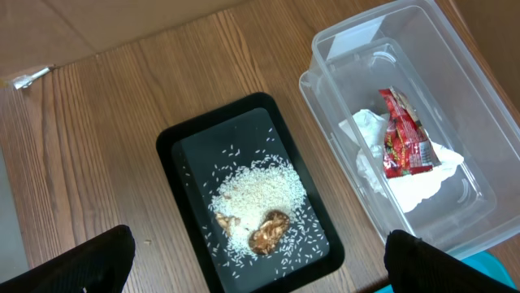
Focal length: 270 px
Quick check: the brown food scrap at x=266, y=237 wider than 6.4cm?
no
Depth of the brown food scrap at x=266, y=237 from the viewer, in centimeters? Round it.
38cm
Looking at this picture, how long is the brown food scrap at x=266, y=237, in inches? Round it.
3in
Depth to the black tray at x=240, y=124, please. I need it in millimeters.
423mm
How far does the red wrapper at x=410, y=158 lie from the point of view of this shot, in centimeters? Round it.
36cm
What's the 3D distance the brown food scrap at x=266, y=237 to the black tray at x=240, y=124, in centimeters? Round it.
18cm
